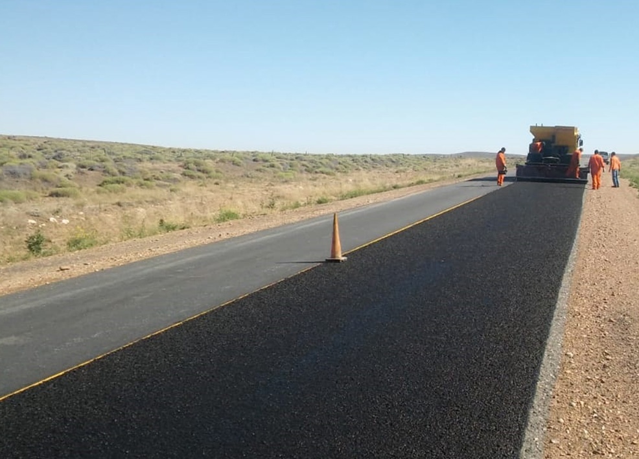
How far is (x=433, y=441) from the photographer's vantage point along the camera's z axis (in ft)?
16.2

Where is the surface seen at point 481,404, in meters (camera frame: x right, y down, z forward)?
(1.31, 1.42, 5.70)

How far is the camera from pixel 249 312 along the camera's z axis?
351 inches

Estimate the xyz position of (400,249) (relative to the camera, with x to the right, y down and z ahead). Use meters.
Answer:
(1.61, 0.41, 14.08)

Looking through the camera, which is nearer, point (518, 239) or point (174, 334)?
point (174, 334)

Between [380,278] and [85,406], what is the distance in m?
6.14

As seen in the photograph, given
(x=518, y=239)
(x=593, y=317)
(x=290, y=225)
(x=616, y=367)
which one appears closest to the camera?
(x=616, y=367)

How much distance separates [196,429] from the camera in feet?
17.0

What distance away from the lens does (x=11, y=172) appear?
40.1 meters

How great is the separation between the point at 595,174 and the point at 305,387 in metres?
32.0

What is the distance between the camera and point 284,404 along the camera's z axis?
18.6 ft

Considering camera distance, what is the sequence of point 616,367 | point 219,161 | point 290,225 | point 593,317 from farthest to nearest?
point 219,161 > point 290,225 > point 593,317 > point 616,367

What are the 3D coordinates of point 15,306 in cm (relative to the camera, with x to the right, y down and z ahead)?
(-411, 105, 952)

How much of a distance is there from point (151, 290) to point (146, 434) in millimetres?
5575

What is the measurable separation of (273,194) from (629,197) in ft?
56.5

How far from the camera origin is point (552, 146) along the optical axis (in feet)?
130

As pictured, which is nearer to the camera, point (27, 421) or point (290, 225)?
point (27, 421)

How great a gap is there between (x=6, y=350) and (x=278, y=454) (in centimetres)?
404

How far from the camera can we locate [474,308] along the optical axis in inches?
358

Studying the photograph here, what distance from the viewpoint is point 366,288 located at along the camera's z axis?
10344 millimetres

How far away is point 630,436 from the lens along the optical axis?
5.37 m

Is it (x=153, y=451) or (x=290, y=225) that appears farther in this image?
(x=290, y=225)

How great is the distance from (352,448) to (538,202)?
72.5ft
